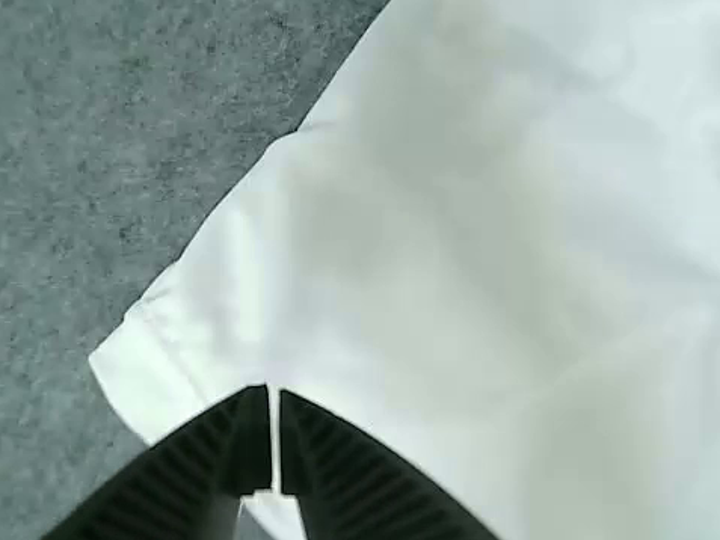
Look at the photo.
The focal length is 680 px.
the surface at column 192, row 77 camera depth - 26.6 cm
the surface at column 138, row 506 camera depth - 9.4 cm
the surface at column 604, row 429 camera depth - 22.0 cm
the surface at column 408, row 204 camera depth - 24.1 cm
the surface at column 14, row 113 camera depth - 28.2 cm
